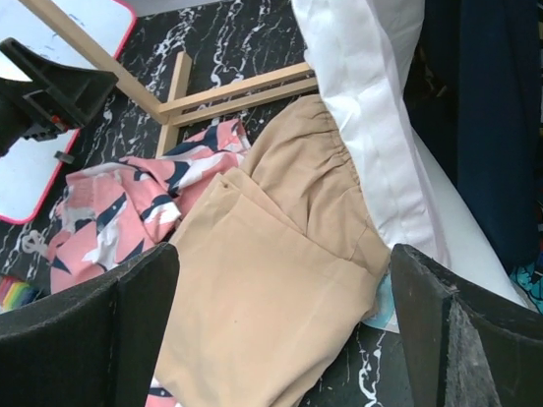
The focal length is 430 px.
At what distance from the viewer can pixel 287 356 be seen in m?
0.394

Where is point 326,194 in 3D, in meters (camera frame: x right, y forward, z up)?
(0.060, 0.460, 0.010)

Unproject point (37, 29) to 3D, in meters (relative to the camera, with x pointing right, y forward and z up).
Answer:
(-0.383, 0.726, 0.286)

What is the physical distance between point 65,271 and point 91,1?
0.481 m

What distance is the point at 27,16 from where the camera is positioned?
721 millimetres

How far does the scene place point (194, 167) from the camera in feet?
1.872

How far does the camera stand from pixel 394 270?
139mm

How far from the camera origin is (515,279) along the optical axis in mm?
369

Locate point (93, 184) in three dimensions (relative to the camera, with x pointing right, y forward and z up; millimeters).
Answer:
(-226, 563, 25)

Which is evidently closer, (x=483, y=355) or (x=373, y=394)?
(x=483, y=355)

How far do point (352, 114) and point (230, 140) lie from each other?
405 millimetres

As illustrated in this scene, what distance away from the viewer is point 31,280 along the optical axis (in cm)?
67.7

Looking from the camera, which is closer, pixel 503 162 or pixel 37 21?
pixel 503 162

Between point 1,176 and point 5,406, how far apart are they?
2.444ft

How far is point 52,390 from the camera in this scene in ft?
0.251

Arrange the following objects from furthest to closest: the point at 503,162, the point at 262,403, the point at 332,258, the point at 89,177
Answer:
the point at 89,177, the point at 332,258, the point at 262,403, the point at 503,162

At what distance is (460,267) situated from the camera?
0.369 meters

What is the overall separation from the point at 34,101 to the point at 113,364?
1.363 feet

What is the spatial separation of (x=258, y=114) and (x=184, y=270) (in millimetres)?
246

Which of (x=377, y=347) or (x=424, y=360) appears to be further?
(x=377, y=347)

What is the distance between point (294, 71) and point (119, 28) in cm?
39.6

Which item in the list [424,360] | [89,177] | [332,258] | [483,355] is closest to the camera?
[483,355]

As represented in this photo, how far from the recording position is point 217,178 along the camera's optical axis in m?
0.529
